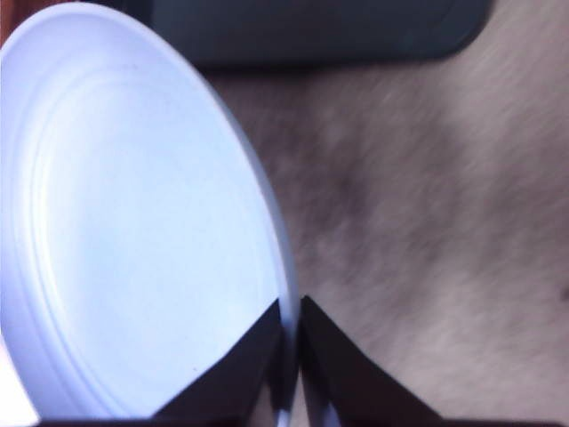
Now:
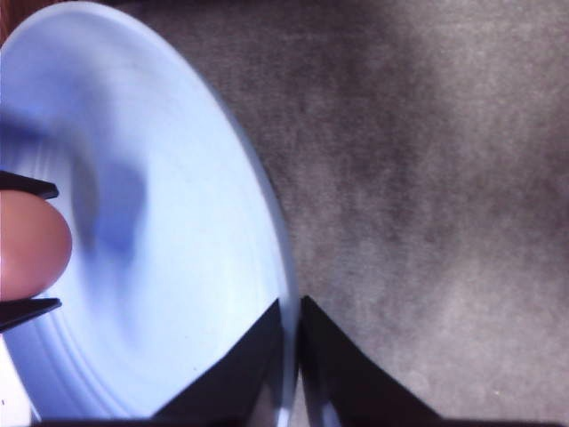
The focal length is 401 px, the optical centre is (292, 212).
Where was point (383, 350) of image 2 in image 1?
hidden
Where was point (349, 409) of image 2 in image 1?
on the gripper
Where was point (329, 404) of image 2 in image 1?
on the gripper
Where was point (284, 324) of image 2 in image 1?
on the gripper
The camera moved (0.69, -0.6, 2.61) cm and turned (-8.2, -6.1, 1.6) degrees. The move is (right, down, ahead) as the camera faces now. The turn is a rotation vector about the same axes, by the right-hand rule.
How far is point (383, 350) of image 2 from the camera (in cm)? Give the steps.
Same point in image 1: hidden, so can't triangulate
Estimated depth ≈ 16.7 cm
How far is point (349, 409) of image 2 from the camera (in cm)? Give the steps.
Same point in image 1: it moves with the camera, so can't triangulate
Estimated depth ≈ 6.8 cm
